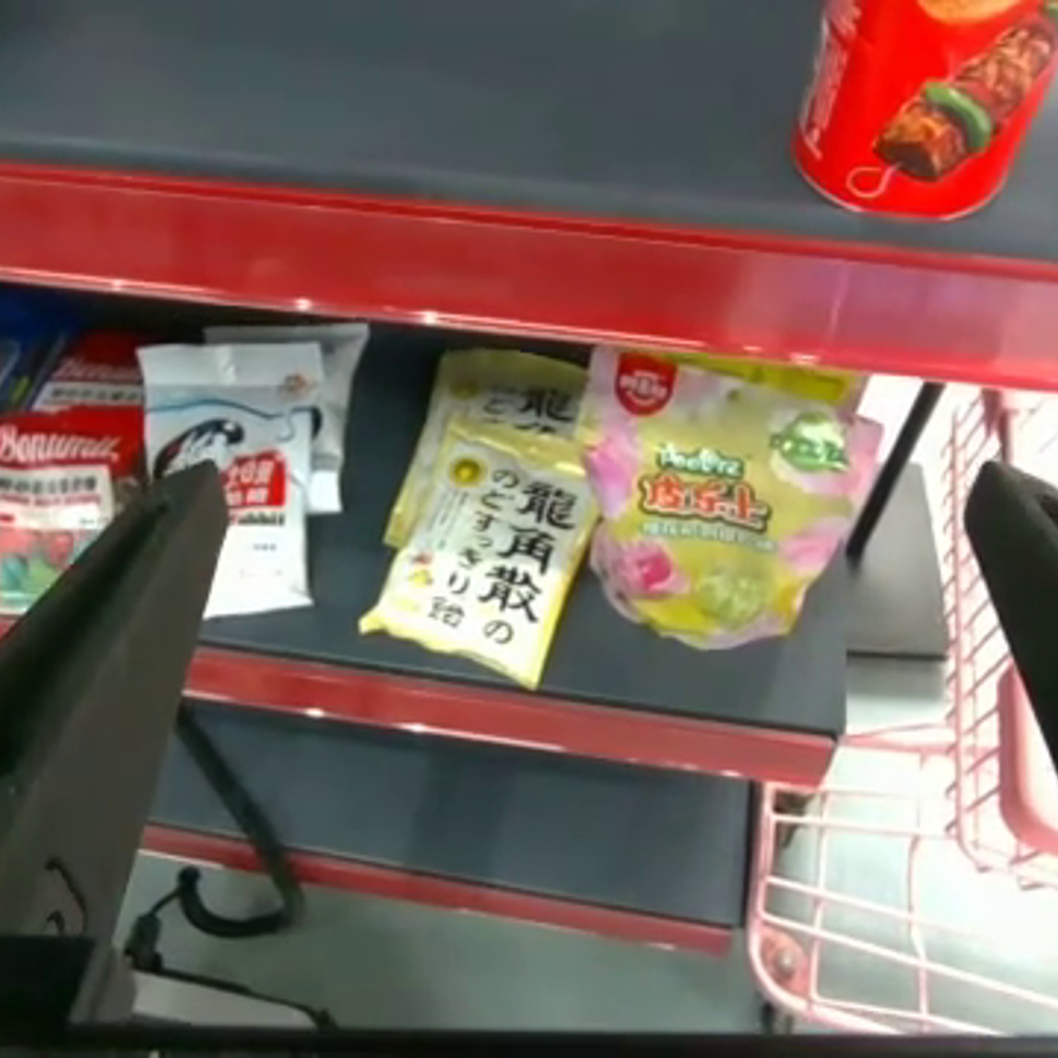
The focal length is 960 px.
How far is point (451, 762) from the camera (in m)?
1.04
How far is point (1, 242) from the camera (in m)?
0.34
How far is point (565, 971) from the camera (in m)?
1.04
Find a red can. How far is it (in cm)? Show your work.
Location: (936, 69)
Opposite edges: (803, 110), (1035, 110)
Span in the image = 1035 - 803 = 232 px
True span: about 6.2 cm
Distance = focal length * true span / span in the image = 960 * 6.2 / 232 = 25.7 cm
